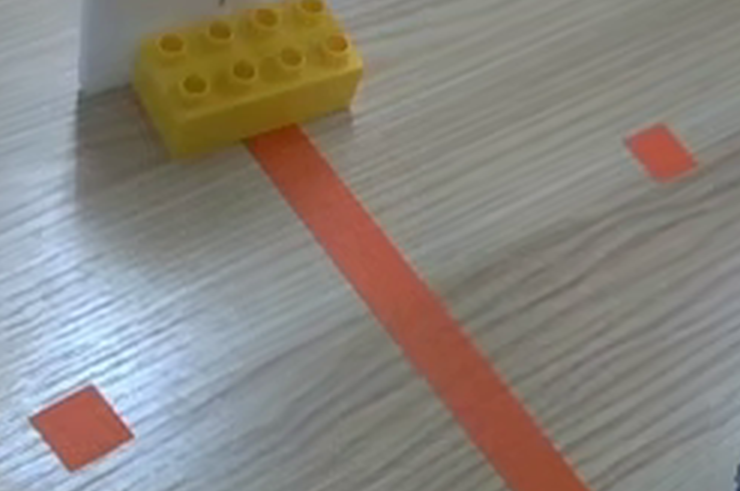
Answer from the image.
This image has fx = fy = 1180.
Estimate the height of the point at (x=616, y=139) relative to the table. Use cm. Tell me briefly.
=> Measured up from the table, the point at (x=616, y=139) is at 0.0 cm.
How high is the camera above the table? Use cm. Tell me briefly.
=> The lens's height over the table is 28.2 cm.
